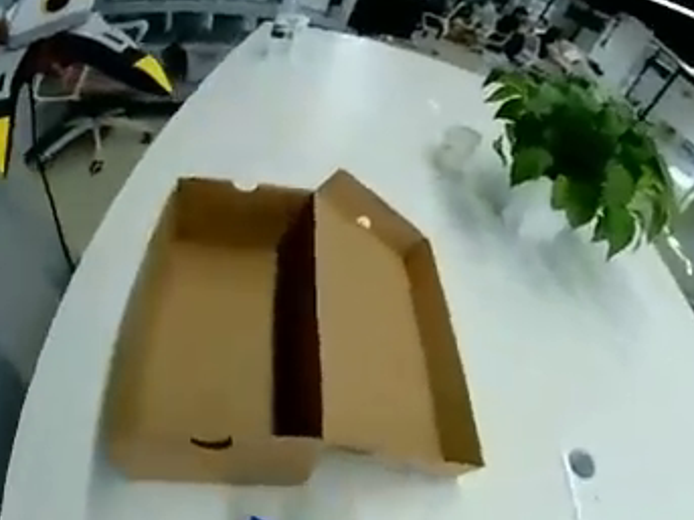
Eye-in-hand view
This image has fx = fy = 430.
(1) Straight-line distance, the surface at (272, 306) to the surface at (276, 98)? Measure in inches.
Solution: 23.1
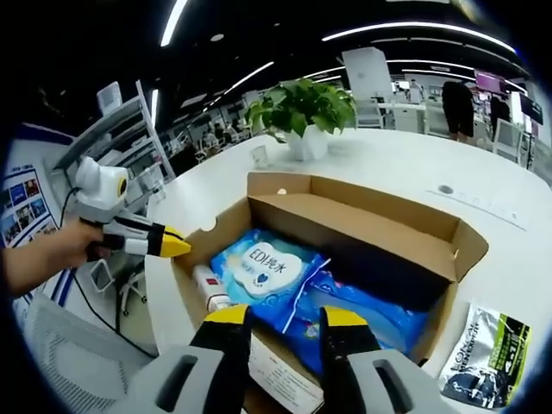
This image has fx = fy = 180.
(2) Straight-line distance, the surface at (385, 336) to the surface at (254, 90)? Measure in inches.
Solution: 265.5
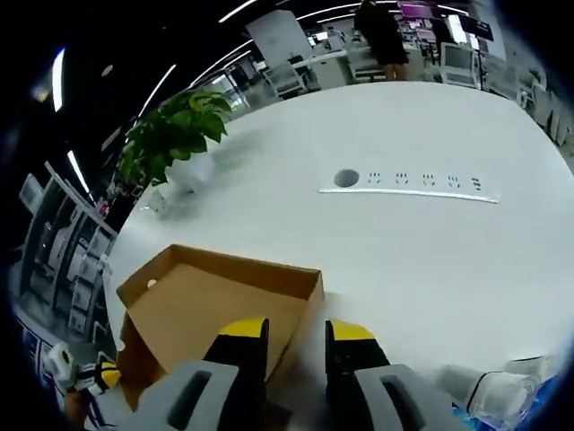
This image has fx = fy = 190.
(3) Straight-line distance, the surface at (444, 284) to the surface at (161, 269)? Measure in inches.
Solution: 16.3
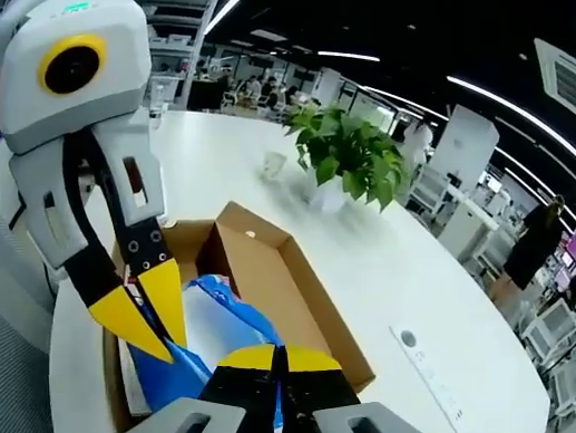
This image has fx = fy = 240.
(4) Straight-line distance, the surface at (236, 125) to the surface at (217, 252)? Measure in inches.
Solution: 46.5
